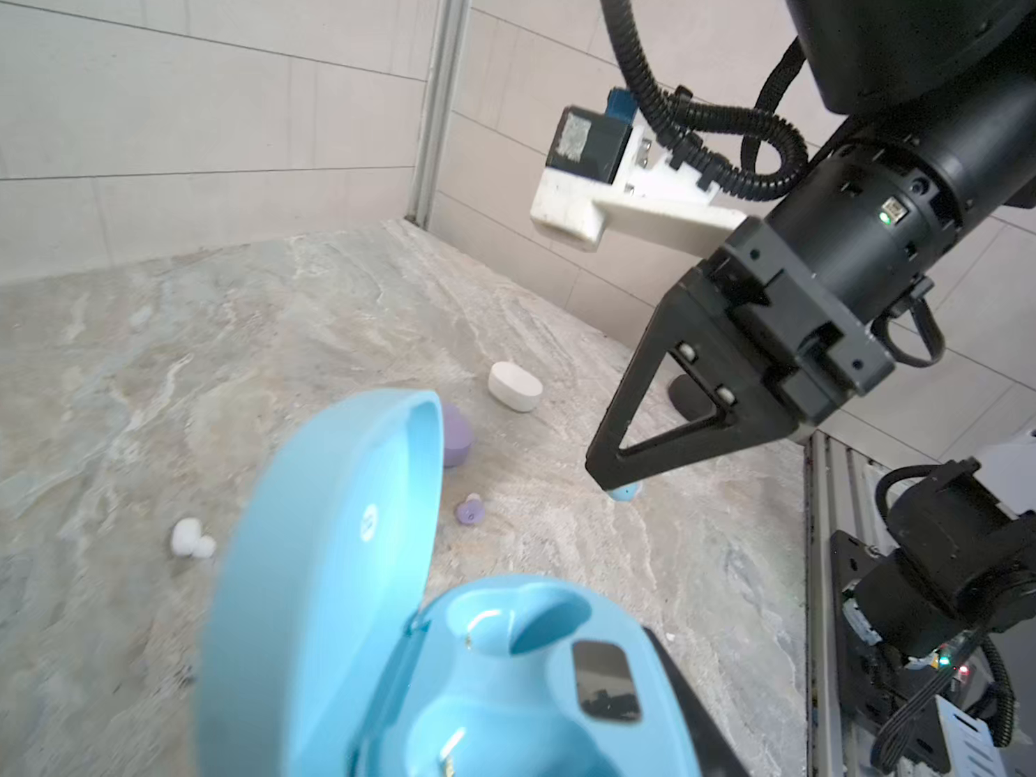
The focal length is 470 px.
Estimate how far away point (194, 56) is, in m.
0.473
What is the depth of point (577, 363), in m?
0.607
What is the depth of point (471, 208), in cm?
81.8
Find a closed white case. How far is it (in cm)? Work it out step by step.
Location: (514, 385)
Endpoints: (489, 371), (538, 402)
Apparent size = √((538 − 489)² + (402 − 371)²) = 58 px
Physical size ≈ 6.0 cm
Distance from the camera = focal length × physical size / apparent size = 470 × 6.0 / 58 = 48.6 cm
